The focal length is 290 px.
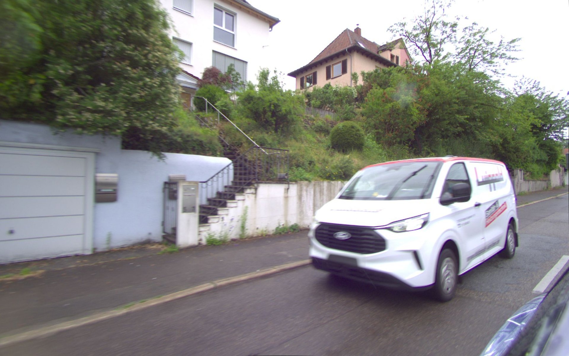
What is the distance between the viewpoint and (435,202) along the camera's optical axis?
3.93m

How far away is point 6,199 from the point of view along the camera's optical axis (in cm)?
552

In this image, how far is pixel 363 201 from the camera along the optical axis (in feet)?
15.0

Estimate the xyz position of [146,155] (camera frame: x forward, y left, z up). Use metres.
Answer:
(7.24, 3.30, 0.46)

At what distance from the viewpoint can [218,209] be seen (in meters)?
7.13

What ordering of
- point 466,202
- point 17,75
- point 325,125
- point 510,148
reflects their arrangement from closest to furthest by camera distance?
point 466,202 < point 17,75 < point 325,125 < point 510,148

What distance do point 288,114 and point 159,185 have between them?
5.52 metres

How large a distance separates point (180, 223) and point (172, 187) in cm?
98

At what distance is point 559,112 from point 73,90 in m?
40.7

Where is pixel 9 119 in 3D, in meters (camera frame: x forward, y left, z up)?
(5.59, 5.14, 1.00)

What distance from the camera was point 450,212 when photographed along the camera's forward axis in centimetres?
394

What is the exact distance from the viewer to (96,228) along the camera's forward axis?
6.52 meters

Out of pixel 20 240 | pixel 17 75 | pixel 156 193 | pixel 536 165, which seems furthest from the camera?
pixel 536 165

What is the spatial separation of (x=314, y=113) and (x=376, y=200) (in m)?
11.9

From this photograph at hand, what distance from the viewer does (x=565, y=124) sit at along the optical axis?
3228cm

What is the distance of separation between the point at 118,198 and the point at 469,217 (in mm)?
7014

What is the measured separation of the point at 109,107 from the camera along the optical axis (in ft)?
18.3

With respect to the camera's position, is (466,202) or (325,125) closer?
(466,202)

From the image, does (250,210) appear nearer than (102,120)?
No

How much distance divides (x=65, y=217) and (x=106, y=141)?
1762 millimetres

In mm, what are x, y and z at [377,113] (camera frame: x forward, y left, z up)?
(16203, -5337, 3251)

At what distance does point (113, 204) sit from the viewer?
6.76 meters

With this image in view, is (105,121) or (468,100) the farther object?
(468,100)
